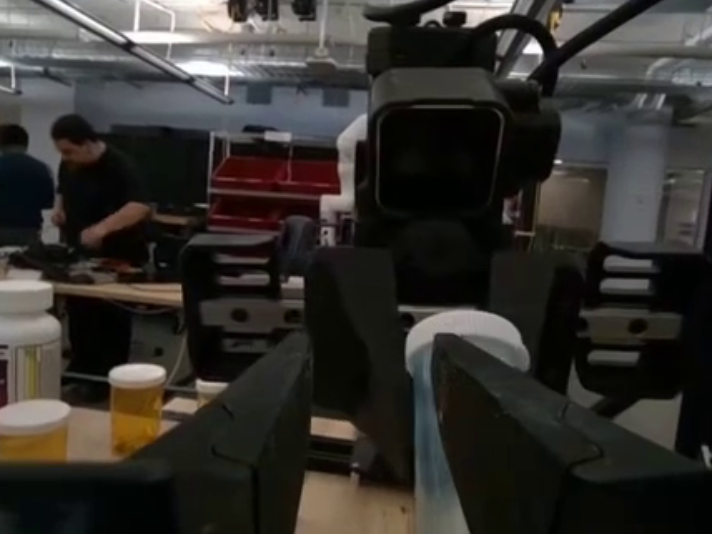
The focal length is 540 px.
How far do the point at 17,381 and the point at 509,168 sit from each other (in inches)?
15.91

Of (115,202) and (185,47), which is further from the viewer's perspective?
(185,47)

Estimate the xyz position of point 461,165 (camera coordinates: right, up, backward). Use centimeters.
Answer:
(3.7, 3.6, -19.3)

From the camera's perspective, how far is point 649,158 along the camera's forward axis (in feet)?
16.861

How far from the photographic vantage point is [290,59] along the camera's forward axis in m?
4.829

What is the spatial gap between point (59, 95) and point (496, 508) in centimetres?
610.8

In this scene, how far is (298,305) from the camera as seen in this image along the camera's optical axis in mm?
198

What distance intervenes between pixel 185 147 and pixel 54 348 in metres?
4.702

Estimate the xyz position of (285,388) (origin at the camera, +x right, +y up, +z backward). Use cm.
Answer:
(-1.0, -1.8, -7.9)

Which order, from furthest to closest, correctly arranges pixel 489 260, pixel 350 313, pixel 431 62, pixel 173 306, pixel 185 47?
1. pixel 185 47
2. pixel 173 306
3. pixel 431 62
4. pixel 489 260
5. pixel 350 313

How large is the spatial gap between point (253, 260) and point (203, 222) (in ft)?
15.436

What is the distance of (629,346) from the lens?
0.661 feet

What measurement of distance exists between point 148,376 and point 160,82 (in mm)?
5395

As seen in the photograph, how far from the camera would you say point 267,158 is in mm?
4735

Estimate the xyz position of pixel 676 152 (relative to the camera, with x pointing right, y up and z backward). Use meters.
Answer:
(2.976, 1.070, -5.134)

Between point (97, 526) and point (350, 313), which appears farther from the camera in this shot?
point (350, 313)

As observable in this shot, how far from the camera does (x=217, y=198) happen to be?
4702mm

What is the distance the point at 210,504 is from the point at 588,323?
0.580ft

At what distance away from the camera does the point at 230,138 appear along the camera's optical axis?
4.820 m

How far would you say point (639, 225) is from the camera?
5.123 metres

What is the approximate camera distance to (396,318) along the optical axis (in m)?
0.163

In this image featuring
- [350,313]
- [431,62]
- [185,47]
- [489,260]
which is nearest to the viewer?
[350,313]

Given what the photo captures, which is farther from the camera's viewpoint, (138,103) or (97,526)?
(138,103)
